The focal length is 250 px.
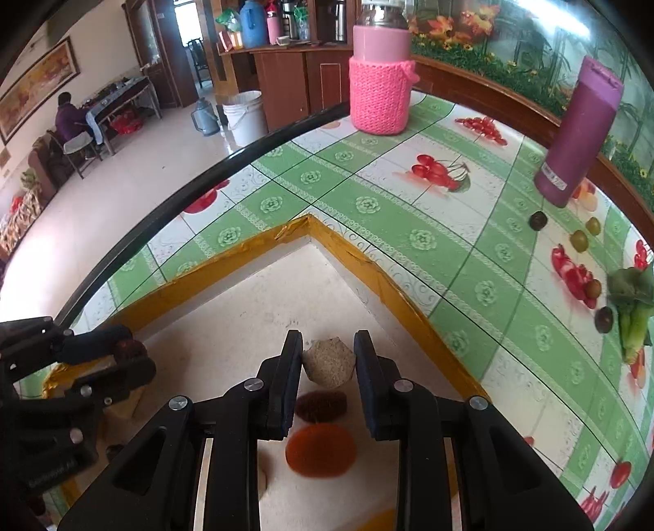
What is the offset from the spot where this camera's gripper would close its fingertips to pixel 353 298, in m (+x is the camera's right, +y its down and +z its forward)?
(0.018, -0.019, 0.039)

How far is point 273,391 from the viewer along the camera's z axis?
0.251ft

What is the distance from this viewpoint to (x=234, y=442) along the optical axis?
0.172ft

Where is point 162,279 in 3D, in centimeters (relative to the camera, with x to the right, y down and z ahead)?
(-14.1, 0.6, 18.6)

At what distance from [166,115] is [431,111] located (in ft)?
12.009

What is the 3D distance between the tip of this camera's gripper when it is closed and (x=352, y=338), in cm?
3.0

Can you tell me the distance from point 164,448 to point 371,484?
4.70 inches

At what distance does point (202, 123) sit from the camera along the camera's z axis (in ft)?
5.624

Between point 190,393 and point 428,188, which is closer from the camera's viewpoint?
point 190,393

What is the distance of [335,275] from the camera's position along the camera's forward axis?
177 millimetres

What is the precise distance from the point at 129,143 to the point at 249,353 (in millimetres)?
3547

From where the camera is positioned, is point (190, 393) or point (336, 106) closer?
point (190, 393)

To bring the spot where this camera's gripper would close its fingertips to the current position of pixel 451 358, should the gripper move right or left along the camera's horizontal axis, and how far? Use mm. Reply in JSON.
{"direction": "right", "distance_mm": 59}

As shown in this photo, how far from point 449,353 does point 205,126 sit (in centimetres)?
238.2

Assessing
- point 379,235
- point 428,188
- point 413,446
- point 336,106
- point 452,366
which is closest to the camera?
point 413,446

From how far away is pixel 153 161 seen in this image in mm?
1733

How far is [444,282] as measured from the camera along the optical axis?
17.2 centimetres

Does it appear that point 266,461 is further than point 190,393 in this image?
No

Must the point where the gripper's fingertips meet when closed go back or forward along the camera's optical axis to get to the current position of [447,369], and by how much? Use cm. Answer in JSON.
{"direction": "back", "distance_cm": 2.1}

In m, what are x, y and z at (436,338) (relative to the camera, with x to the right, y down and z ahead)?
(0.053, 0.031, 0.109)

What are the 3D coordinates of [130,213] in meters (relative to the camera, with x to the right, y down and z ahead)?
(-1.410, -0.427, 1.382)

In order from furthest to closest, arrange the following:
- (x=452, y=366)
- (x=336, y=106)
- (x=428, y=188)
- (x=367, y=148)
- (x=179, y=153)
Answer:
(x=179, y=153), (x=336, y=106), (x=367, y=148), (x=428, y=188), (x=452, y=366)

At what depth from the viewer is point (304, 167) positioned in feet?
0.818

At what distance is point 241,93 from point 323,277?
1.968 metres

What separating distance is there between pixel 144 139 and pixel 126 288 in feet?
10.319

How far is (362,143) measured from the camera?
27.1cm

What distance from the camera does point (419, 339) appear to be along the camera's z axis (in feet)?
0.398
